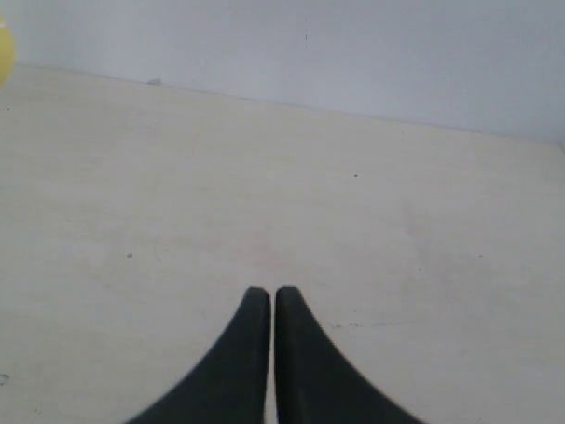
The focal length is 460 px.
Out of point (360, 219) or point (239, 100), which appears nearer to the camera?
point (360, 219)

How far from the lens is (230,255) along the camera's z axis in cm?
39.4

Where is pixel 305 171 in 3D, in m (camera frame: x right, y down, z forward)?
(0.026, -0.046, 0.525)

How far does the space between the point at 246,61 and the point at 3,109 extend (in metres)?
0.312

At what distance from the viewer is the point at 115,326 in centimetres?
32.1

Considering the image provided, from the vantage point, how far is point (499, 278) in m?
0.416

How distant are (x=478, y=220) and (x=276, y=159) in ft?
0.756

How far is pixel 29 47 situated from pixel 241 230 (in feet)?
1.580

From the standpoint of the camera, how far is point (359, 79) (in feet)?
2.078

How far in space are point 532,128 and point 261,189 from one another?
427mm

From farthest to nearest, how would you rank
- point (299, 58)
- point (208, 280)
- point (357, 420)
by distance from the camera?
1. point (299, 58)
2. point (208, 280)
3. point (357, 420)

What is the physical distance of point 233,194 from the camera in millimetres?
469

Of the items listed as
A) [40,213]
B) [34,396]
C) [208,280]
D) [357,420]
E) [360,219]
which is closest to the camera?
[357,420]

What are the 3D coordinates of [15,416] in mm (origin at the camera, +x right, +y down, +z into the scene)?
(-151, 115, 265)

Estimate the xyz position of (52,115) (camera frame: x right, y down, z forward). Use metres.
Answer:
(-0.282, -0.119, 0.564)

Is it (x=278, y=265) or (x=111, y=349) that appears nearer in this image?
(x=111, y=349)

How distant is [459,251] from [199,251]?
0.242m

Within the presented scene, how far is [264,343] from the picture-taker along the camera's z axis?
3.50 inches

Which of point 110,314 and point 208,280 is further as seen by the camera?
point 208,280

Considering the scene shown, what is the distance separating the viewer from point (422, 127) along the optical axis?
67.3 centimetres

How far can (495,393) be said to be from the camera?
31.7 centimetres

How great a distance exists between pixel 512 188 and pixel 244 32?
392mm

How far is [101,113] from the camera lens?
58.4 centimetres
